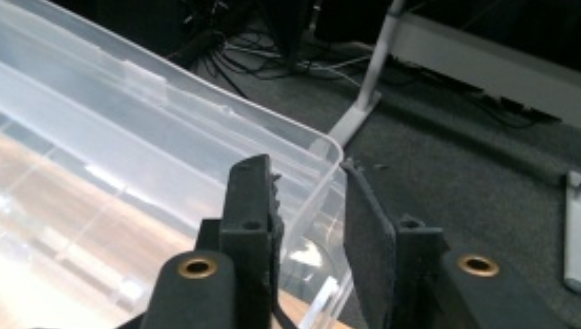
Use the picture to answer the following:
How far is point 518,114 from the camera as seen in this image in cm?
178.2

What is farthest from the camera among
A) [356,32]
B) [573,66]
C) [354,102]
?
[356,32]

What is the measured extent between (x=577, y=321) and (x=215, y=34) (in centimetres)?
142.6

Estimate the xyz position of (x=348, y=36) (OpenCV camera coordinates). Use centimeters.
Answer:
(23.7, -52.7, 190.0)

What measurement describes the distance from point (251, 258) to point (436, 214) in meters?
1.356

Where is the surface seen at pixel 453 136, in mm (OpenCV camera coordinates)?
(574, -101, 1641)

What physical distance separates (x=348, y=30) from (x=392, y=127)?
505 mm

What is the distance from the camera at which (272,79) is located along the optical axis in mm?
1711

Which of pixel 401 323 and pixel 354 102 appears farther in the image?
pixel 354 102

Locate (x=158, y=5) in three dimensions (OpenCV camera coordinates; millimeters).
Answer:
(-419, -505, 1430)

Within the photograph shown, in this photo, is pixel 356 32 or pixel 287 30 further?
pixel 356 32

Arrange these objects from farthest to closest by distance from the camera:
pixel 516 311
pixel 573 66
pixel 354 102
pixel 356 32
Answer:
pixel 356 32 → pixel 354 102 → pixel 573 66 → pixel 516 311

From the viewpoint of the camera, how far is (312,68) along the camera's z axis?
70.06 inches

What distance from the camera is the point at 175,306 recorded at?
0.061 m

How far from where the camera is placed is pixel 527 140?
170.0 centimetres

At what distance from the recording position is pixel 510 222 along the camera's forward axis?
4.521 ft

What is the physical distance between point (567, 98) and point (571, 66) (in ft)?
0.302

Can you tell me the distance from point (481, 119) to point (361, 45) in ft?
1.858

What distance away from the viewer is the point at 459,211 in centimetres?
137.6

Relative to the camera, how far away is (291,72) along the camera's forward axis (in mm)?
1757

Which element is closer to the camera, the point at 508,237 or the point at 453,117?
the point at 508,237

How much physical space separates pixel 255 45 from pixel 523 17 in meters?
0.960

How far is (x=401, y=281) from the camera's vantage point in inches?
3.05
